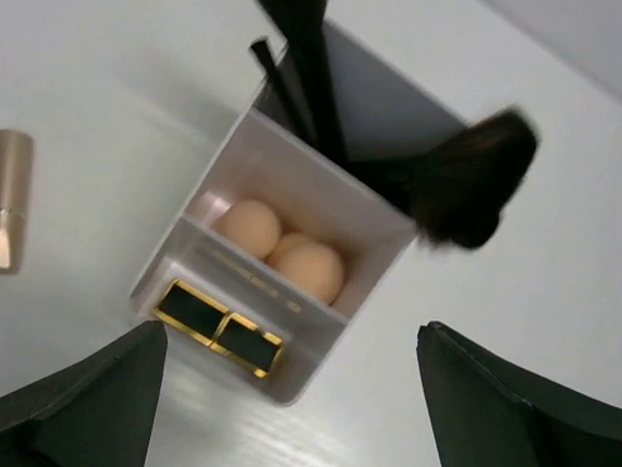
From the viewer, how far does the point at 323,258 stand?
26.8 centimetres

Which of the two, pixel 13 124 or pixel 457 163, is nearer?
pixel 457 163

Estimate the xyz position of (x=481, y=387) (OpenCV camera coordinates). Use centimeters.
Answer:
(3.5, 3.1, 10.1)

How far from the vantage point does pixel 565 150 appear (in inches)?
17.00

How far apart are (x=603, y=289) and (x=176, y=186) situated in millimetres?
343

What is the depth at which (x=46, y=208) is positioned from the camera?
0.947 ft

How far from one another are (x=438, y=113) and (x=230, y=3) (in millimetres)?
208

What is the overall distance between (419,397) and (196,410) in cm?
14.7

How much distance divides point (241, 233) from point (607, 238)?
12.74 inches

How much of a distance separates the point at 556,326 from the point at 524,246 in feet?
0.21

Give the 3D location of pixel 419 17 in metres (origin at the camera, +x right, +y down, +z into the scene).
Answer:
(0.088, -0.176, 0.419)

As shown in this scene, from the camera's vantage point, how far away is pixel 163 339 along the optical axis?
0.15 m

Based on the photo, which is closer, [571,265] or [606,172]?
[571,265]

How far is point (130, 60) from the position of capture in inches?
12.97

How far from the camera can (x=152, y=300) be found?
29.0 centimetres

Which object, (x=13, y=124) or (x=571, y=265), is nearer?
(x=13, y=124)

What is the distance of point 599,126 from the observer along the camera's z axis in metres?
0.45

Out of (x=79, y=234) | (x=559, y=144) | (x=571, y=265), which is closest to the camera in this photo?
(x=79, y=234)

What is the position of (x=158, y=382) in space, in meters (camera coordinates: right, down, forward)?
(-0.044, 0.043, 0.141)

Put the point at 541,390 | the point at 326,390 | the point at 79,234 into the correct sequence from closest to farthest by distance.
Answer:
the point at 541,390
the point at 79,234
the point at 326,390

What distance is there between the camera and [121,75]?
325 millimetres

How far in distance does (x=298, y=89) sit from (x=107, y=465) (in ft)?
0.60

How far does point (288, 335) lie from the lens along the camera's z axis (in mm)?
298
